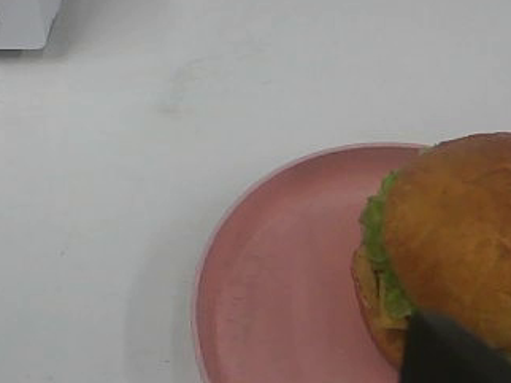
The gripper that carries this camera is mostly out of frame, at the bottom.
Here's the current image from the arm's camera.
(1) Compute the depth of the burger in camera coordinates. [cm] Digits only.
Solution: 30.8
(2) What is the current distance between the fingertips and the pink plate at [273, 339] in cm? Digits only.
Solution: 27.8
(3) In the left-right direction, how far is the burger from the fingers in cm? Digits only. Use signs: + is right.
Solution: 13.2
